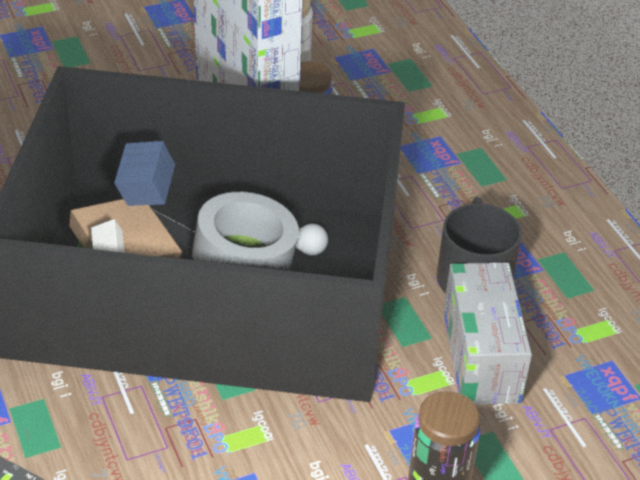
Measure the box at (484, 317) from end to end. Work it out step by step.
Actual span ≈ 15.4 cm
Edge pixels: (474, 264), (500, 403)
Span in pixels = sqrt((500 - 474)^2 + (403 - 264)^2) = 141 px
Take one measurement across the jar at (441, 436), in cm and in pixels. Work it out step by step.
Actual span ≈ 5.8 cm
Edge pixels: (414, 433), (477, 441)
Span in pixels = sqrt((477 - 414)^2 + (441 - 433)^2) = 64 px
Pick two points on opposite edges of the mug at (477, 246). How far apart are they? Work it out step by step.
Actual span ≈ 8.5 cm
Edge pixels: (441, 242), (518, 252)
Span in pixels = sqrt((518 - 441)^2 + (252 - 242)^2) = 78 px
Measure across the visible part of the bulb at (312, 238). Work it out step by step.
Actual span ≈ 3.5 cm
Edge pixels: (312, 224), (312, 254)
Span in pixels = 254 - 224 = 30 px
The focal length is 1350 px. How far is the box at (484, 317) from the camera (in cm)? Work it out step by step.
Distance = focal length * actual span / span in pixels = 1350 * 15.4 / 141 = 147.4 cm
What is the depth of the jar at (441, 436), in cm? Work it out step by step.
Distance = focal length * actual span / span in pixels = 1350 * 5.8 / 64 = 122.3 cm
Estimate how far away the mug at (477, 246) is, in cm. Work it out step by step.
Distance = focal length * actual span / span in pixels = 1350 * 8.5 / 78 = 147.1 cm
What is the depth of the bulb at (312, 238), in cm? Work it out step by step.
Distance = focal length * actual span / span in pixels = 1350 * 3.5 / 30 = 157.5 cm
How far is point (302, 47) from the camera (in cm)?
176.7
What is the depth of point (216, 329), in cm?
136.8
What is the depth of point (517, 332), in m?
1.390
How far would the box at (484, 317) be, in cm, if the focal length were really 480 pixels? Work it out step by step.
Distance = focal length * actual span / span in pixels = 480 * 15.4 / 141 = 52.4 cm
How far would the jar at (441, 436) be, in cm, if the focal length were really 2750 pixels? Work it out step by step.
Distance = focal length * actual span / span in pixels = 2750 * 5.8 / 64 = 249.2 cm
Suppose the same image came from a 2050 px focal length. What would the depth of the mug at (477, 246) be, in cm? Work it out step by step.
Distance = focal length * actual span / span in pixels = 2050 * 8.5 / 78 = 223.4 cm
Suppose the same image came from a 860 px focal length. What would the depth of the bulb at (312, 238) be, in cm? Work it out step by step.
Distance = focal length * actual span / span in pixels = 860 * 3.5 / 30 = 100.3 cm
